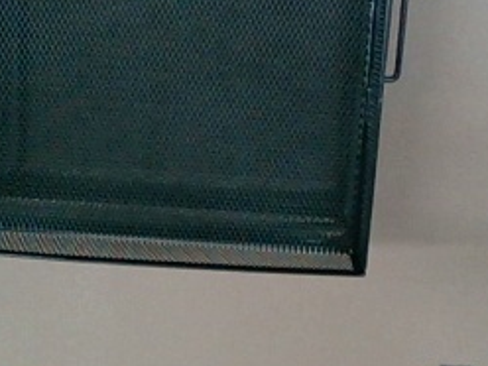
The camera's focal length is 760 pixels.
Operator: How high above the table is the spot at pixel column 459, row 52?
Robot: 0.0 inches
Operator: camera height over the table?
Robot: 21.7 inches
